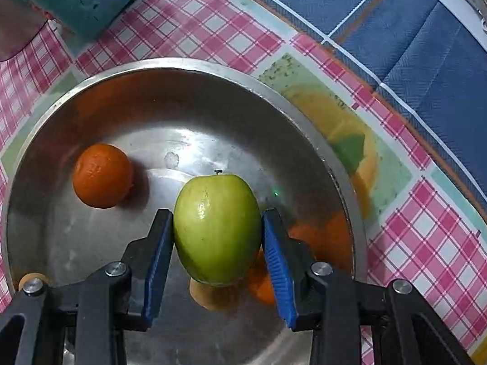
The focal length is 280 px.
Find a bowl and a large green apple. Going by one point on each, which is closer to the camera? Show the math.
Bowl: pixel (184, 119), depth ~ 17.3 cm
Large green apple: pixel (216, 219), depth ~ 10.0 cm
Compare the depths: 10.0 < 17.3
Closer: large green apple
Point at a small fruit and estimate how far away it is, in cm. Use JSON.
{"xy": [103, 170], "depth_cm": 14.9}
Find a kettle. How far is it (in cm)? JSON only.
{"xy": [2, 27], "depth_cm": 20.7}
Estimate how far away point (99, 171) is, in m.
0.149
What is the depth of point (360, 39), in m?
0.166
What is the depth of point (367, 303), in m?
0.062
